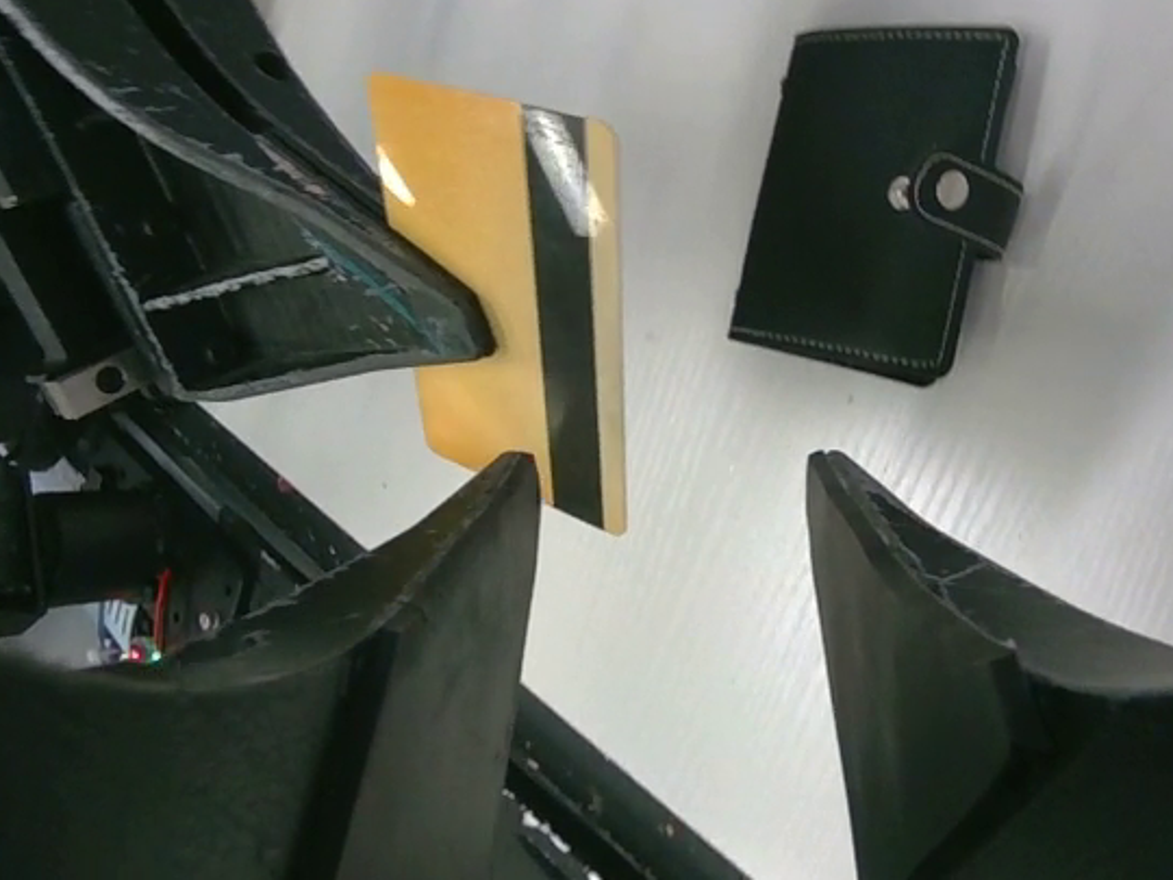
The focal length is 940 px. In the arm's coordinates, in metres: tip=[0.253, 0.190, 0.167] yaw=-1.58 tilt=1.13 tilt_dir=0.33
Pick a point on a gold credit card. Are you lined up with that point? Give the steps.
Gold credit card: pixel (496, 168)
Going straight down, the gripper lands at: (986, 478)
Offset right in the picture ≈ -0.026 m
Offset up in the picture ≈ 0.051 m
Picture right, in the arm's axes = (cos(yaw), sin(yaw)) = (cos(-1.58), sin(-1.58)) = (-0.009, -1.000)
Picture up, in the arm's axes = (-sin(yaw), cos(yaw)) = (1.000, -0.009)
Move = offset right · picture right + offset up · picture up = -0.026 · (-0.009, -1.000) + 0.051 · (1.000, -0.009) = (0.051, 0.026) m
New position = tip + move = (0.253, 0.190) + (0.051, 0.026) = (0.304, 0.216) m
Length of the move = √(0.051² + 0.026²) = 0.057 m
Lined up (within 0.02 m)? 0.057 ≥ 0.02, so no
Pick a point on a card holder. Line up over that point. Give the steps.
Card holder: pixel (885, 207)
Going straight down, the gripper lands at: (986, 478)
Offset right in the picture ≈ -0.022 m
Offset up in the picture ≈ 0.082 m
Picture right, in the arm's axes = (cos(yaw), sin(yaw)) = (cos(-1.58), sin(-1.58)) = (-0.009, -1.000)
Picture up, in the arm's axes = (-sin(yaw), cos(yaw)) = (1.000, -0.009)
Move = offset right · picture right + offset up · picture up = -0.022 · (-0.009, -1.000) + 0.082 · (1.000, -0.009) = (0.082, 0.021) m
New position = tip + move = (0.253, 0.190) + (0.082, 0.021) = (0.335, 0.211) m
Length of the move = √(0.082² + 0.021²) = 0.085 m
Already lined up (within 0.02 m)? 0.085 ≥ 0.02, so no
